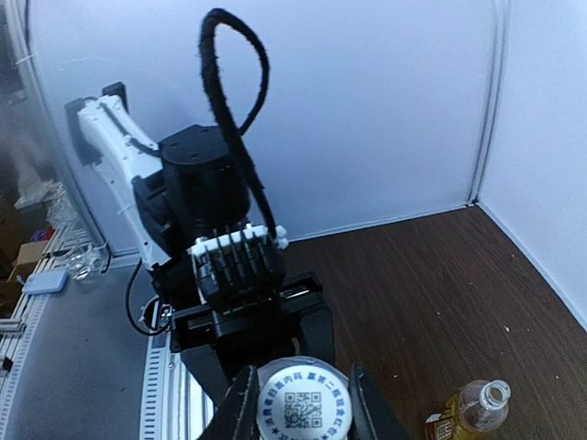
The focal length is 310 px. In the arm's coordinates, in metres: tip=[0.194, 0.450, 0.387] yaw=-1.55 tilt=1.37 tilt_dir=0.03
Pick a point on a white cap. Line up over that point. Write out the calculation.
White cap: pixel (304, 401)
Going straight down, the gripper lands at: (303, 384)
Error right in the picture: about 0.002 m
Error up in the picture: about -0.008 m
Picture right, in the arm's axes = (cos(yaw), sin(yaw)) = (cos(-1.55), sin(-1.55)) = (0.021, -1.000)
Picture up, in the arm's axes = (-sin(yaw), cos(yaw)) = (1.000, 0.021)
Move = error right * picture right + error up * picture up = 0.002 * (0.021, -1.000) + (-0.008) * (1.000, 0.021) = (-0.008, -0.002) m
New position = tip + move = (0.194, 0.450) + (-0.008, -0.002) = (0.186, 0.448) m
Length of the move = sqrt((-0.008)^2 + (-0.002)^2) = 0.008 m
Lined up to begin with (within 0.02 m)? 0.008 < 0.02, so yes
